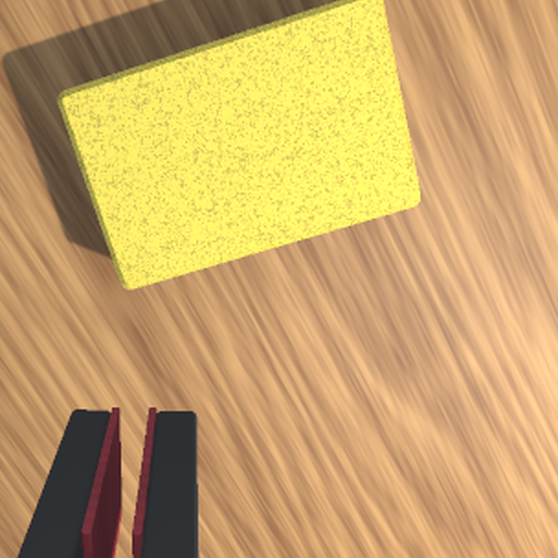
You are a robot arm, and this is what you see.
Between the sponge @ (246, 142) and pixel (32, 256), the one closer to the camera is the sponge @ (246, 142).
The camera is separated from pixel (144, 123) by 20 centimeters.
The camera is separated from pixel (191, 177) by 20 centimeters.
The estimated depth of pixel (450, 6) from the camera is 23 centimeters.
